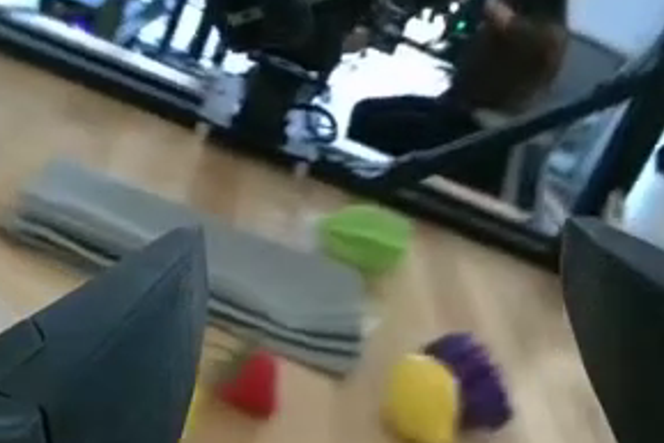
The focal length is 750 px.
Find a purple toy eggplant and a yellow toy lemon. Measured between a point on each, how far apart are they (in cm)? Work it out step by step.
Purple toy eggplant: pixel (456, 347), depth ≈ 46.3 cm
Yellow toy lemon: pixel (421, 407), depth ≈ 41.5 cm
Gap across the image ≈ 3.4 cm
Depth gap = 46.3 - 41.5 = 4.8 cm
Total distance = √(gap across the image² + depth gap²) = √(3.4² + 4.8²) = 5.9 cm
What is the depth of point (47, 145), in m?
0.594
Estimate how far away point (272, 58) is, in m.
0.756
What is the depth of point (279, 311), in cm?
48.1
